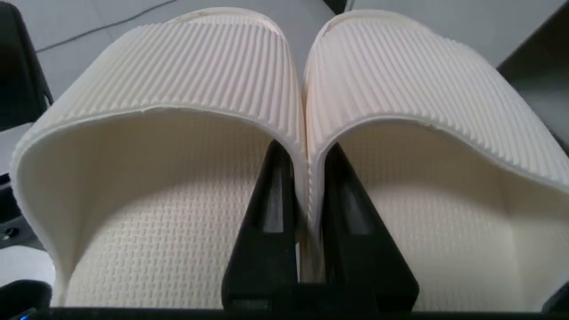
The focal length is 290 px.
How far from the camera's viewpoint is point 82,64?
2.284 feet

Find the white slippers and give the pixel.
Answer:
(178, 98)

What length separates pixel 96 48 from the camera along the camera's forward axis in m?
0.708
